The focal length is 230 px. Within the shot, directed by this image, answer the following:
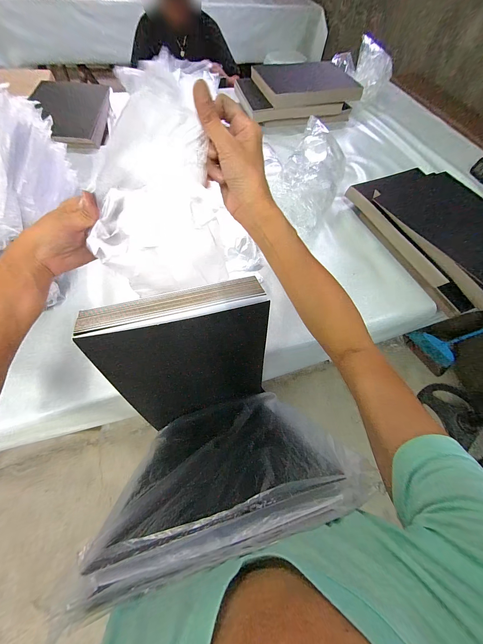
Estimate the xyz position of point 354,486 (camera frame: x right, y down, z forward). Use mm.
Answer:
(113, 164, 230)

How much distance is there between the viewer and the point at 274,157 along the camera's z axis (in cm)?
77.0

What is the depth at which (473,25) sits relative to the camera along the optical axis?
1199 mm

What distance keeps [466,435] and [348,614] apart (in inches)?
60.50

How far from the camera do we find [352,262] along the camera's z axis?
0.634 metres

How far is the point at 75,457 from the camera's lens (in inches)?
42.93

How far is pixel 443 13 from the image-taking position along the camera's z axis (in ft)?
4.252

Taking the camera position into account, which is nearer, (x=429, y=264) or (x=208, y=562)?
(x=208, y=562)

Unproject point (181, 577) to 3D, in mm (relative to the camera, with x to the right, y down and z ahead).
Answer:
(-50, 213, 191)

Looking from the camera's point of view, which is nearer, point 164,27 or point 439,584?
point 439,584

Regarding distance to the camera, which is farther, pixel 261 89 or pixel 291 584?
pixel 261 89

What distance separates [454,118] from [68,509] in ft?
9.361

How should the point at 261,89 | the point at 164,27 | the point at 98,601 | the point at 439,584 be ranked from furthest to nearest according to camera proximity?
the point at 164,27, the point at 261,89, the point at 98,601, the point at 439,584

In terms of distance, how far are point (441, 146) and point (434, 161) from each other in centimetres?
5.4

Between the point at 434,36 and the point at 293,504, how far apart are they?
243.7cm

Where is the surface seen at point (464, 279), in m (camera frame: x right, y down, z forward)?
(0.477, -0.091, 0.491)

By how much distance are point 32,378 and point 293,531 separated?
0.489 metres

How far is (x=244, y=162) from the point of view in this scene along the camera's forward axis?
23.1 centimetres

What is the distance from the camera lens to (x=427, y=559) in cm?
15.0

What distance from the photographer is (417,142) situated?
1.067 meters

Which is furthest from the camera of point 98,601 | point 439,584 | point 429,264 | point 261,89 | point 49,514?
point 49,514

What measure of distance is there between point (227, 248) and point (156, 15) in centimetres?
148.3

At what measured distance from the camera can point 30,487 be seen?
1046mm
